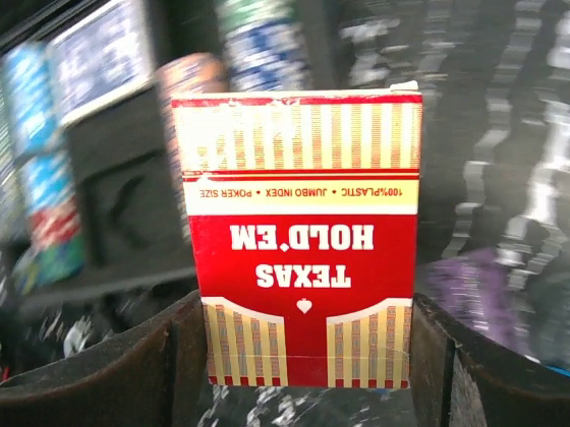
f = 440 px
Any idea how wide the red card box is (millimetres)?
62
